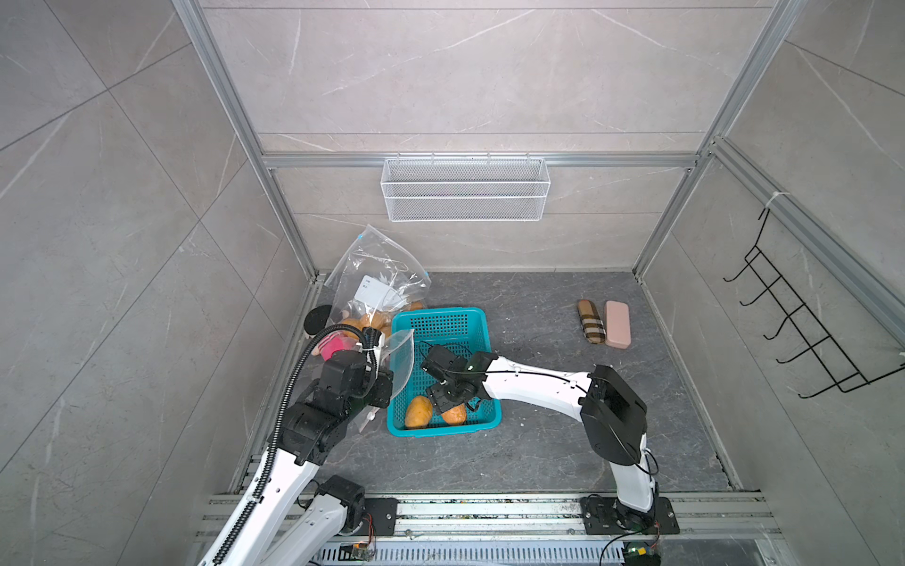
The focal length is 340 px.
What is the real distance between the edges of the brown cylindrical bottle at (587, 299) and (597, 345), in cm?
16.1
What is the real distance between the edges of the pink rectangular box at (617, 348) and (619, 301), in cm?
17.1
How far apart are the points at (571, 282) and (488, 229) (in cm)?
35.3
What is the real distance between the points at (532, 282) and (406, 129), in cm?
63.3
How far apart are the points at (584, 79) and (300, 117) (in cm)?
69.5
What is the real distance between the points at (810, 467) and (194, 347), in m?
1.269
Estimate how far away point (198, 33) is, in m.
0.712
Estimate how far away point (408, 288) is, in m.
1.012
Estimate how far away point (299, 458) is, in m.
0.455
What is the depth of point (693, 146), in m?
0.930
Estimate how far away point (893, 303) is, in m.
0.521
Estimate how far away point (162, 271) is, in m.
0.646
